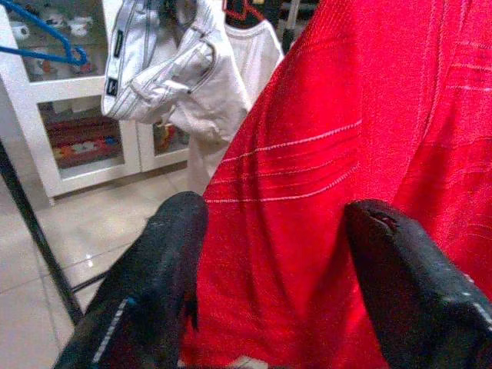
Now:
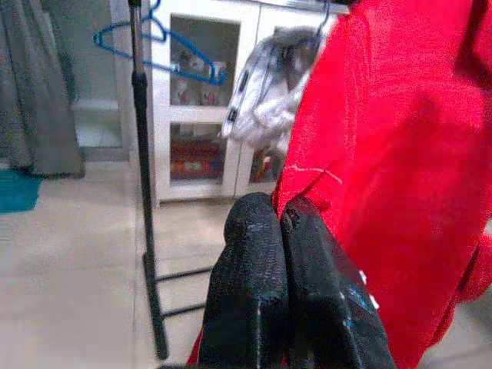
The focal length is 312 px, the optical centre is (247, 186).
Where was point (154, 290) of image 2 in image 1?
[74, 301]
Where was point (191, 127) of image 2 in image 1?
[67, 104]
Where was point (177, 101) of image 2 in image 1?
[39, 73]
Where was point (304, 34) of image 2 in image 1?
out of view
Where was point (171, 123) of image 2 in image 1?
[38, 103]
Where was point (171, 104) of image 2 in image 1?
[32, 79]
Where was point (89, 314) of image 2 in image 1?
out of view
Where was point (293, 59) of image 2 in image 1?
[176, 11]
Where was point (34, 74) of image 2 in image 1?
out of view
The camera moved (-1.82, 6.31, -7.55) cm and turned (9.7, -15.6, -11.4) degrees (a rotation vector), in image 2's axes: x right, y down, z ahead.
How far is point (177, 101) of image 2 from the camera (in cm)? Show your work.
In image 1: (39, 73)
Lens distortion: small
Corrected for the turn = (39, 73) rotated by (-9.7, 15.6, 11.4) degrees = (168, 114)
Parallax in y = 114 - 101 = 13 px
Pixels from centre = 114 - 186 = -72 px
Depth = (focal length * move down - pixels from centre * move ahead) / parallax = (312 * 6.31 - (-72) * (-7.55)) / 13 = (1968.72 - 543.6) / 13 = 1425.12 / 13 = 109.6 cm
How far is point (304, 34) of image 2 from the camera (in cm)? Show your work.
In image 1: out of view, so can't triangulate
Depth ~ 74.3 cm
